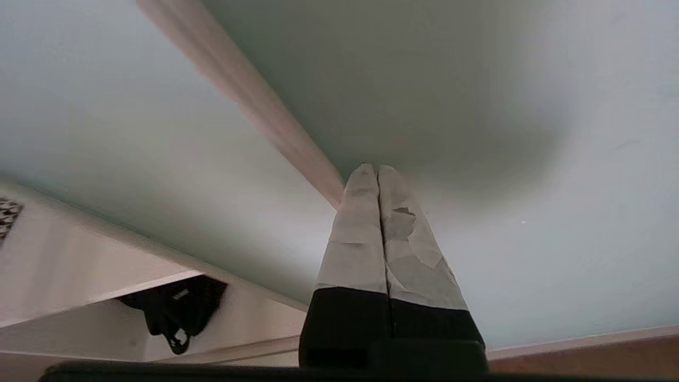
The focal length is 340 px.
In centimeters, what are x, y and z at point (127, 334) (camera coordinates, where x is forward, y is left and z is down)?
(87.8, 55.6, 36.7)

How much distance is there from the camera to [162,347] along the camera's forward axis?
0.915 metres

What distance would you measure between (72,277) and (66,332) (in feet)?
1.367

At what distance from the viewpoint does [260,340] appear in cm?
82.8

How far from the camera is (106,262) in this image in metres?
0.442

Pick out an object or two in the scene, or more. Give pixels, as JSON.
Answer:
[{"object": "frame strip", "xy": [254, 101]}]

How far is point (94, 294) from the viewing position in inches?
16.76

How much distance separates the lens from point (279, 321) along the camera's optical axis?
833 mm

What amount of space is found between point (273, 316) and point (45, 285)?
18.77 inches

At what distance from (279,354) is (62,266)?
48.7cm

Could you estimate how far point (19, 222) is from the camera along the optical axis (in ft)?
1.879

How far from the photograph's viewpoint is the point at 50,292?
18.20 inches

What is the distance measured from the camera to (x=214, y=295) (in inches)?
34.73

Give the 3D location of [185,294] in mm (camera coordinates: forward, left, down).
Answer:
(873, 400, 260)
